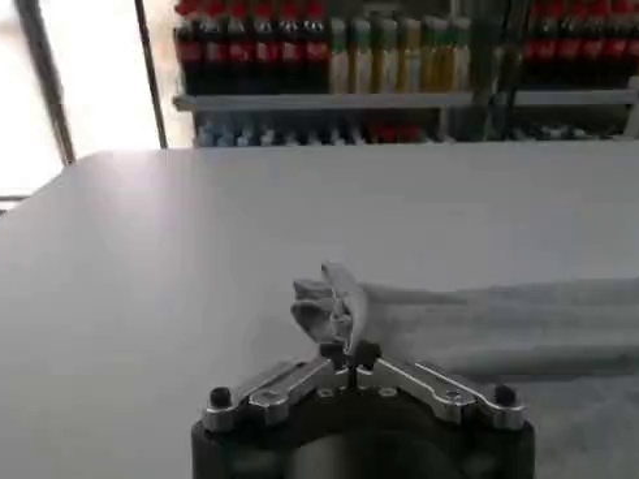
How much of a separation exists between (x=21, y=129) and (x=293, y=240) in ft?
6.98

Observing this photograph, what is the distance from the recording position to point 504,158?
0.54 meters

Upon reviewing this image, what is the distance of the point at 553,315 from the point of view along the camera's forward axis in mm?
252

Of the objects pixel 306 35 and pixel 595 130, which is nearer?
pixel 306 35

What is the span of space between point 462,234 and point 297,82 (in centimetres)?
104.2

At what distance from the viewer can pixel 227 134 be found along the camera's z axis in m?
1.43

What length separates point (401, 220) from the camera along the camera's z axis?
389 millimetres

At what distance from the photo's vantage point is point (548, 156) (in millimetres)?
550

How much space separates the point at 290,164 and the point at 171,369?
334 mm

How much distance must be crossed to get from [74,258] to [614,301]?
388mm

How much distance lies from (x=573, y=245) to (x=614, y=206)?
0.12 m

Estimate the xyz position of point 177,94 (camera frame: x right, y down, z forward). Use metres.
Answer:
(-0.423, -0.432, 1.285)

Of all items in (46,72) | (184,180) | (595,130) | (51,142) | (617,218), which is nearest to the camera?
(617,218)

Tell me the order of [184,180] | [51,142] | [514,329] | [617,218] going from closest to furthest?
1. [514,329]
2. [617,218]
3. [184,180]
4. [51,142]

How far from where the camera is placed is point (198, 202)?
42.4cm

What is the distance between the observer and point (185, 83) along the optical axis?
1277 mm

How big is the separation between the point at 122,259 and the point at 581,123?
65.35 inches

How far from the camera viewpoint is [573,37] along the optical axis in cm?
126.1

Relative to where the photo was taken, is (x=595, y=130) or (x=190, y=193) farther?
(x=595, y=130)

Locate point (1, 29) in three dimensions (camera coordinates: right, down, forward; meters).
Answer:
(-1.290, -0.853, 1.752)

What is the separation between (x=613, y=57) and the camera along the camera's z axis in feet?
4.23

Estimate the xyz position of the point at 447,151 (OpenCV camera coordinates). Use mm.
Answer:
(167, -115, 564)

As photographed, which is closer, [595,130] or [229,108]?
[229,108]
